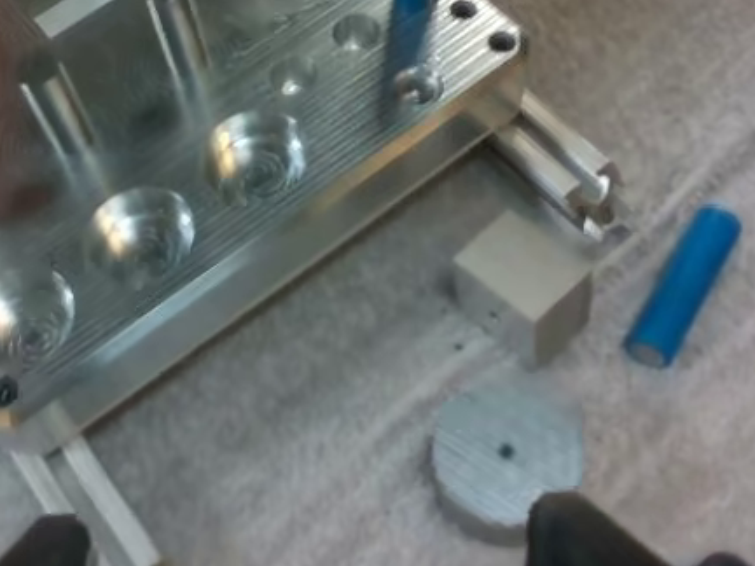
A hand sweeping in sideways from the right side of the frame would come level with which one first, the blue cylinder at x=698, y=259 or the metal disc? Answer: the blue cylinder
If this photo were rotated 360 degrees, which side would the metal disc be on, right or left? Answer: right
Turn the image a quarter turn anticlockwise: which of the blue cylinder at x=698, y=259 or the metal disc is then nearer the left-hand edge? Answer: the blue cylinder
